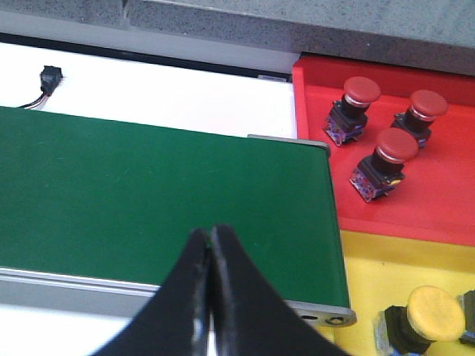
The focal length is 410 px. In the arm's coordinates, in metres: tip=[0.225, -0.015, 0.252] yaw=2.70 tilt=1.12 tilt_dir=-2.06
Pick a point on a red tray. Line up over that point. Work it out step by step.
Red tray: at (431, 206)
Going straight down, the gripper lands: below the picture
Offset right in the picture ≈ 0.249 m
Offset up in the picture ≈ 0.192 m
Picture right, in the arm's axes = (cos(yaw), sin(yaw)) = (cos(2.70), sin(2.70)) = (-0.904, 0.427)
Picture up, in the arm's axes = (-sin(yaw), cos(yaw)) = (-0.427, -0.904)
Move = offset right × picture right + offset up × picture up = 0.249 × (-0.904, 0.427) + 0.192 × (-0.427, -0.904) = (-0.307, -0.067) m
Target = tip + move = (0.225, -0.015) + (-0.307, -0.067) = (-0.082, -0.082) m
Length of the move = √((-0.307)² + (-0.067)²) = 0.314 m
Lined up already (within 0.02 m)? 0.314 ≥ 0.02, so no
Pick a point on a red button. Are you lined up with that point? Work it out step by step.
Red button: at (428, 103)
Going straight down, the gripper lands: below the picture
Offset right in the picture ≈ 0.236 m
Offset up in the picture ≈ 0.265 m
Picture right, in the arm's axes = (cos(yaw), sin(yaw)) = (cos(2.70), sin(2.70)) = (-0.904, 0.427)
Picture up, in the arm's axes = (-sin(yaw), cos(yaw)) = (-0.427, -0.904)
Move = offset right × picture right + offset up × picture up = 0.236 × (-0.904, 0.427) + 0.265 × (-0.427, -0.904) = (-0.326, -0.139) m
Target = tip + move = (0.225, -0.015) + (-0.326, -0.139) = (-0.101, -0.154) m
Length of the move = √((-0.326)² + (-0.139)²) = 0.354 m
Lined up (within 0.02 m)? 0.354 ≥ 0.02, so no
